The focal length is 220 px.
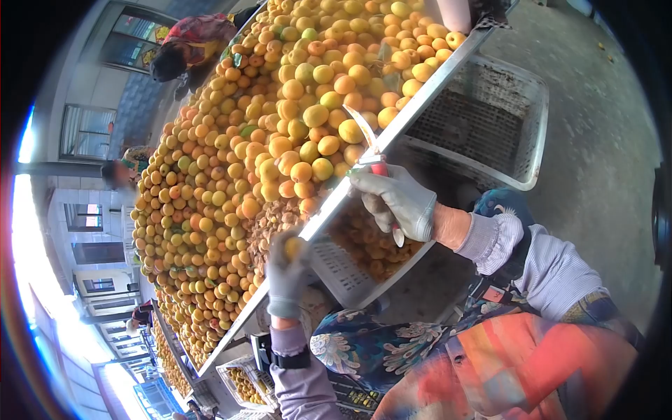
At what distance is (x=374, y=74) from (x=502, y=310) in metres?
0.508

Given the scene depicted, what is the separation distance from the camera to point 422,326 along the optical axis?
1.492ft

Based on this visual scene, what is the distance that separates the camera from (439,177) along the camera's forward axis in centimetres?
75.8

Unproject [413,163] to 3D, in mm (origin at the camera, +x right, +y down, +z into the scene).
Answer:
(272, -203, 773)

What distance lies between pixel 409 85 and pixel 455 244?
0.297 m

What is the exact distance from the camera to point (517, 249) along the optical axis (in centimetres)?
19.2

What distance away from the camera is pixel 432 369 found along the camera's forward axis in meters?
0.234

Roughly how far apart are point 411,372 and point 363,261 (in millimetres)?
552

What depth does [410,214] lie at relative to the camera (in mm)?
232

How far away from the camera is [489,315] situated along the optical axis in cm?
29.6

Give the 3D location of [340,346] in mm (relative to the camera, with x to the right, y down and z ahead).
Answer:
(-4, 266, 384)

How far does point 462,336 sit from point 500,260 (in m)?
0.144

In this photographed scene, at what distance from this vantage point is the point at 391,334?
420 millimetres

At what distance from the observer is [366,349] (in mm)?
380

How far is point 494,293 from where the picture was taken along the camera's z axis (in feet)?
0.718

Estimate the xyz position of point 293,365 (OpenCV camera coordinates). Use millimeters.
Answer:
(-75, 229, 268)

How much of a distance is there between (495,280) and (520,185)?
29.5 centimetres

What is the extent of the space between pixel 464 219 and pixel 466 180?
56.8 cm

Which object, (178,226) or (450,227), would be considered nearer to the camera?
(450,227)

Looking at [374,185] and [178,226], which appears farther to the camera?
[178,226]
